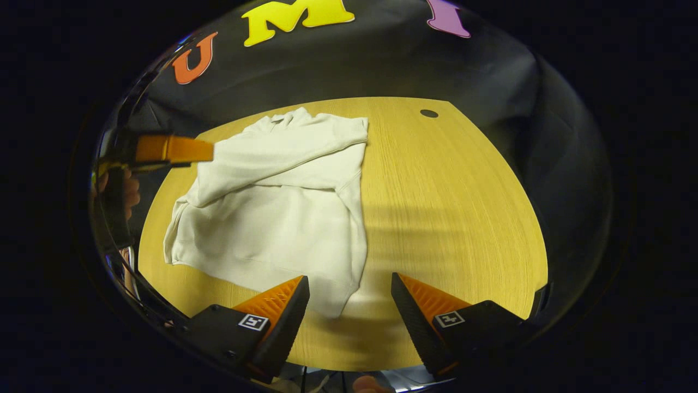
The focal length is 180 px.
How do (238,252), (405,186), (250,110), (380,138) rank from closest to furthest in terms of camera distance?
(238,252), (405,186), (380,138), (250,110)

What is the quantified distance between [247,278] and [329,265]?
0.123 m

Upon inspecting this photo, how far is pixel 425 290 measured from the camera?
4.23 inches

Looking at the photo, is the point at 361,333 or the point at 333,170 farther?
the point at 333,170

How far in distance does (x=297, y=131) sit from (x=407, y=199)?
12.49 inches

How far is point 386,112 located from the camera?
43.0cm

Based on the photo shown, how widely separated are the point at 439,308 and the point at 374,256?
5.21 inches

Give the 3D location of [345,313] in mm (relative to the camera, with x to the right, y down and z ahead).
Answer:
(-6, 150, 168)

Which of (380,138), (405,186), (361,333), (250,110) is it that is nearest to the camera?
(361,333)

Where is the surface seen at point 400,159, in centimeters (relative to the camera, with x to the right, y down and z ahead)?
(9.3, -8.8, 30.8)

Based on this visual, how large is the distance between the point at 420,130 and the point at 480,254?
32.6 cm

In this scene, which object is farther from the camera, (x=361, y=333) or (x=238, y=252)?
(x=238, y=252)

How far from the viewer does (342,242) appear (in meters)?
0.215

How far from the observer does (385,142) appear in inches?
13.50

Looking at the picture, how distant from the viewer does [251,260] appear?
0.205m

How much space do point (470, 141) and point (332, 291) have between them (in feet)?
1.490

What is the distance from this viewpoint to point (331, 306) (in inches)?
6.70

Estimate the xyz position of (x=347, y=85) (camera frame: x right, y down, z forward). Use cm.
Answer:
(-1.0, -44.0, 47.0)

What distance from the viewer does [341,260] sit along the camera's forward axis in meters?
0.201

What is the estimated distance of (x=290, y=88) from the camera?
0.465 metres

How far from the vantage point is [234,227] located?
232mm

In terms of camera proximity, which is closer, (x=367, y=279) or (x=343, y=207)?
(x=367, y=279)

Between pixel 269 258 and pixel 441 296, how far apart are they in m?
0.207
